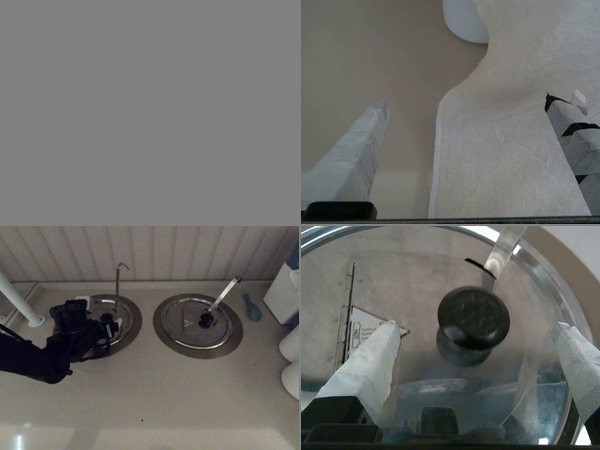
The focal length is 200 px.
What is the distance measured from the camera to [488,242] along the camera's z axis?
0.179 m

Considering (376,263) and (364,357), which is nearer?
(364,357)

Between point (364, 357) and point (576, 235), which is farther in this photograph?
point (576, 235)

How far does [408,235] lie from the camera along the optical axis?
0.569 feet

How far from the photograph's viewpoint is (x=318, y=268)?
0.508 ft

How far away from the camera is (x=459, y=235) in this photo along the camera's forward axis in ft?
0.591

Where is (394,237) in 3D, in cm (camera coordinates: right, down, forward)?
(-4.7, -8.4, 17.1)

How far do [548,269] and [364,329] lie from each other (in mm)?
152

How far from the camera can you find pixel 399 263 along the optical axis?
167 millimetres

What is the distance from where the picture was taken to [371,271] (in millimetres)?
161

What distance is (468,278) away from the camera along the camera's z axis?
16.7cm

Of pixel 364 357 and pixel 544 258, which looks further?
pixel 544 258

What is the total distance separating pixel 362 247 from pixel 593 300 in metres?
0.193

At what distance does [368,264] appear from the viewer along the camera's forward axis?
163 millimetres

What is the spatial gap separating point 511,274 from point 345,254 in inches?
5.33

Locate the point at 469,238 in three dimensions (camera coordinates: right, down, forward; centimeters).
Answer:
(1.7, -8.9, 18.1)

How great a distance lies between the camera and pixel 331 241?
0.535ft

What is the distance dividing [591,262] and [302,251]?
0.785 feet

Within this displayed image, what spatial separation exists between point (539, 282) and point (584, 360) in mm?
117

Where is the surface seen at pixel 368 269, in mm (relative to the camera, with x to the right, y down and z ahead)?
(-65, -53, 161)

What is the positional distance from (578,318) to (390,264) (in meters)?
0.155
